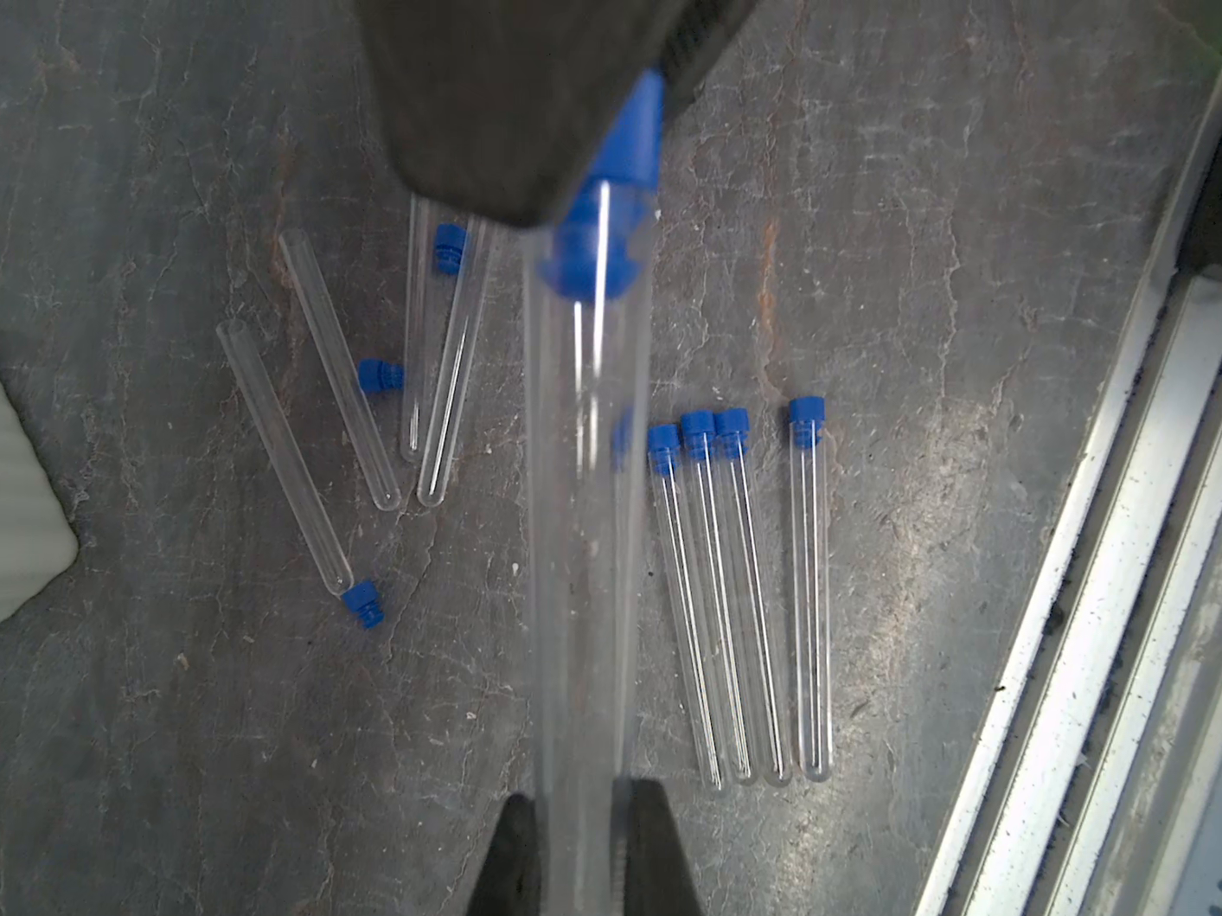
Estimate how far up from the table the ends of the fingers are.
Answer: 18.4 centimetres.
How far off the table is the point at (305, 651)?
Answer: 0.0 centimetres.
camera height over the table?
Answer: 28.3 centimetres.
